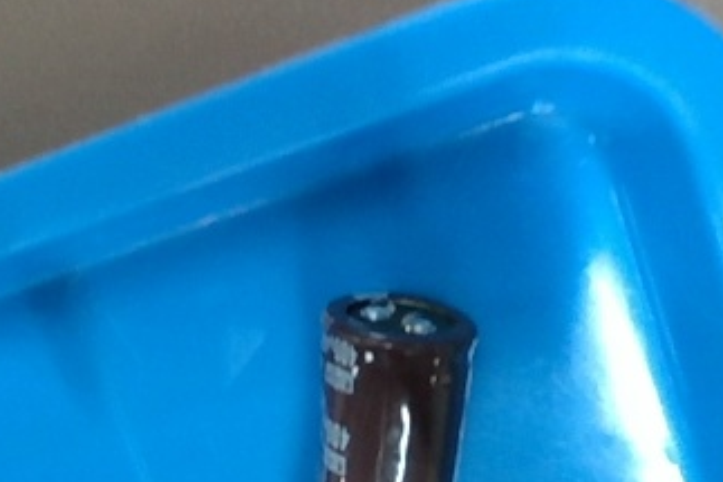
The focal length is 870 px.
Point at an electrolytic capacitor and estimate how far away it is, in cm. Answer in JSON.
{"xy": [388, 456], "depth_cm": 15.6}
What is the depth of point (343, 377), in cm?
15.6
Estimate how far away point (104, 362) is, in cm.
19.3
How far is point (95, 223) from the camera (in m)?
0.15
